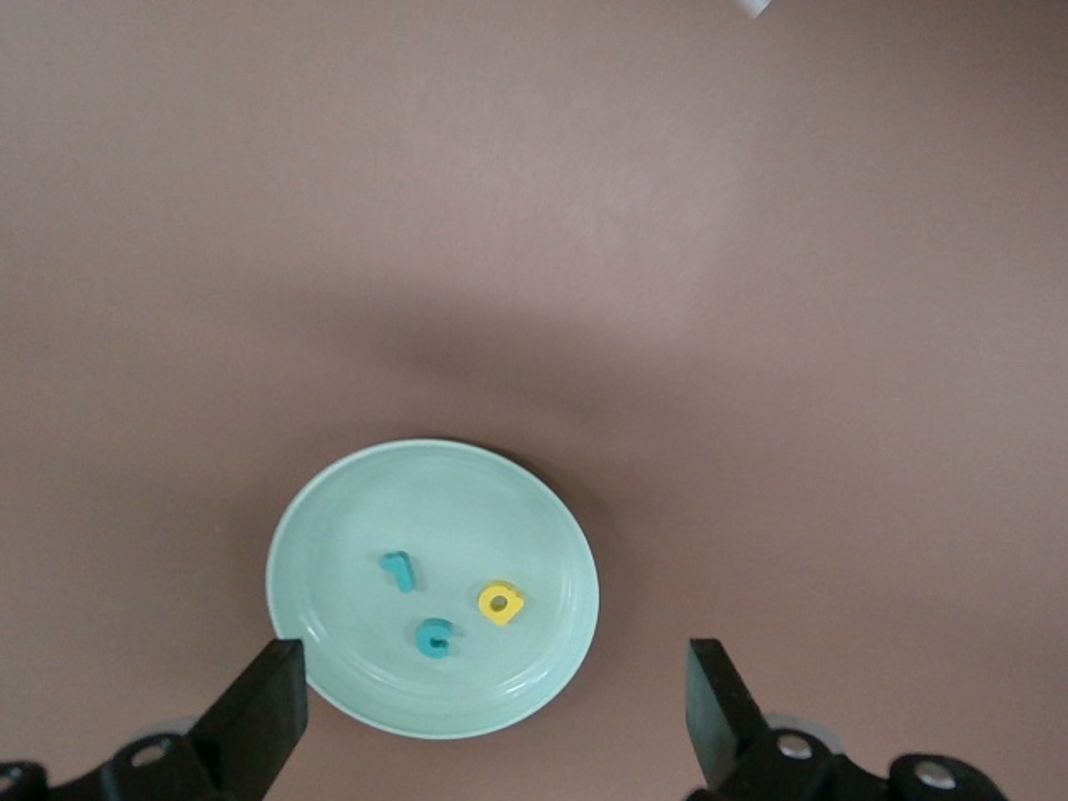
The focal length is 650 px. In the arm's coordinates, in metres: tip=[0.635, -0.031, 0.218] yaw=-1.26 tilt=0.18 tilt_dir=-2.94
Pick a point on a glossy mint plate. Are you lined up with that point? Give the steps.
Glossy mint plate: pixel (473, 521)
Where the gripper would land: (528, 411)
Offset right in the picture ≈ -0.035 m
Offset up in the picture ≈ -0.066 m
Picture right, in the arm's axes = (cos(yaw), sin(yaw)) = (cos(-1.26), sin(-1.26)) = (0.306, -0.952)
Picture up, in the arm's axes = (-sin(yaw), cos(yaw)) = (0.952, 0.306)
Move = offset right * picture right + offset up * picture up = -0.035 * (0.306, -0.952) + (-0.066) * (0.952, 0.306) = (-0.074, 0.013) m
Goal = tip + move = (0.635, -0.031) + (-0.074, 0.013) = (0.561, -0.018) m
Distance to move = sqrt((-0.074)^2 + 0.013^2) = 0.075 m
Lined up (within 0.02 m)? 0.075 >= 0.02, so no
